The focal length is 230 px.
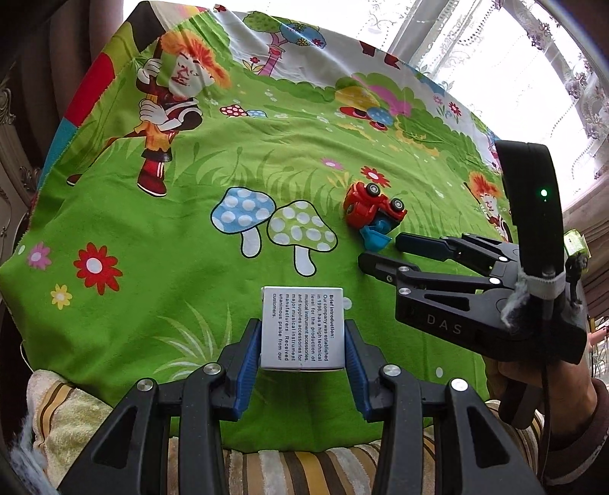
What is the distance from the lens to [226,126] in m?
0.214

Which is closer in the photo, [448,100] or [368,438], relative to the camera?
[368,438]

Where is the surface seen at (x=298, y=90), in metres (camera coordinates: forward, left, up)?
(0.306, 0.002, 0.282)

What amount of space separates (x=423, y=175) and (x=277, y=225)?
0.268 meters

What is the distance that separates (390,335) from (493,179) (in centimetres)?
52.2

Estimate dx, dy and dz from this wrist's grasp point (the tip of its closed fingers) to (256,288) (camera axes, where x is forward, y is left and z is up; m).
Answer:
(0.021, 0.028, 0.018)

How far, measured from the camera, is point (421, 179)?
0.297m

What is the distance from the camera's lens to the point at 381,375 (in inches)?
2.93

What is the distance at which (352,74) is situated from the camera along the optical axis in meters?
0.333

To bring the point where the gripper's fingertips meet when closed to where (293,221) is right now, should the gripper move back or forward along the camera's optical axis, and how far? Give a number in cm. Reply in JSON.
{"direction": "forward", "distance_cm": 5.5}

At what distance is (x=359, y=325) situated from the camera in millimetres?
163

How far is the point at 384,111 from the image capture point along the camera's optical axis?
355 millimetres

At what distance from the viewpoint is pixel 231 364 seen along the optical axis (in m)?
0.080

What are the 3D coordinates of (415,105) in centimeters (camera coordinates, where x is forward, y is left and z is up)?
(37.1, -24.6, 33.7)

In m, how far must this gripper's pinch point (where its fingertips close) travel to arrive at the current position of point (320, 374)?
0.039

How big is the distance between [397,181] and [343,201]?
113 mm

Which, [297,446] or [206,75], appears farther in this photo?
[206,75]

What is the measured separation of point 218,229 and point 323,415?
5.69 inches

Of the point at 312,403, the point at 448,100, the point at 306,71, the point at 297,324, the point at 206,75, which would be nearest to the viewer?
the point at 297,324

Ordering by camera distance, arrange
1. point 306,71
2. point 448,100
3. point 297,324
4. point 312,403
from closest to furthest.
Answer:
1. point 297,324
2. point 312,403
3. point 306,71
4. point 448,100

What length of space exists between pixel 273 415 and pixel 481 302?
12.9cm

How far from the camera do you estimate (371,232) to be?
189 millimetres

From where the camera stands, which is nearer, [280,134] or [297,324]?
[297,324]

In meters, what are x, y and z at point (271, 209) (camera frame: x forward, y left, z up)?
(0.184, 0.023, 0.043)

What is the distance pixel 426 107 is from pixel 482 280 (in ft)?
1.568

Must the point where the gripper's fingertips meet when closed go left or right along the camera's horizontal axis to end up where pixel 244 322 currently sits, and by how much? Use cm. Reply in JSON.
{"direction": "left", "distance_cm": 3.4}

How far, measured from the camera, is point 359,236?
7.98 inches
